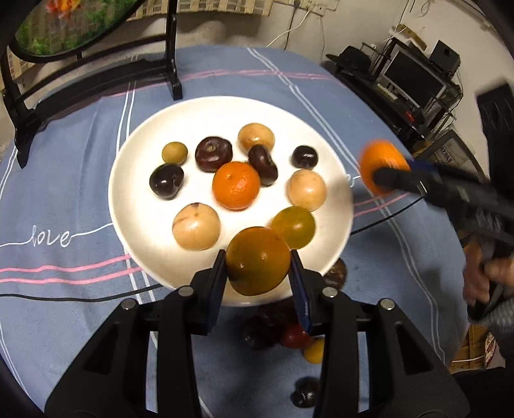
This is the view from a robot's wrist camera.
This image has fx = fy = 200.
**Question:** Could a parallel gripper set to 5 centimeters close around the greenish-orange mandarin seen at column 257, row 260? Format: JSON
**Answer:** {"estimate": true}

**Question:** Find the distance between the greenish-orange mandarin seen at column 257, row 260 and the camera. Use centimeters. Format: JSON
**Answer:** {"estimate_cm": 9.9}

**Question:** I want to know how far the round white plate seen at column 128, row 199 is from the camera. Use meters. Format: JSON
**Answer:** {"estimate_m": 0.159}

